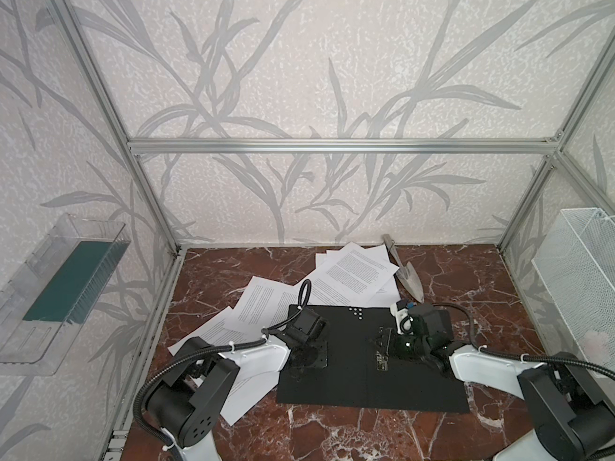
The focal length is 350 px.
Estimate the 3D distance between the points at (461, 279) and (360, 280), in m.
0.341
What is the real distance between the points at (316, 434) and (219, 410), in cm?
40.7
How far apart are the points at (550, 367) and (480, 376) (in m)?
0.123
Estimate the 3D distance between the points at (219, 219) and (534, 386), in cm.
102.7
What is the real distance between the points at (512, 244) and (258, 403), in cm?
101.4
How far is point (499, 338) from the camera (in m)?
1.009
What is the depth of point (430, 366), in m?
0.716
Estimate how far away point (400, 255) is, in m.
1.196
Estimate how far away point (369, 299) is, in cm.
109.2
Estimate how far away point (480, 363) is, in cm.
60.2
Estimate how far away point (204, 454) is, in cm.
58.4
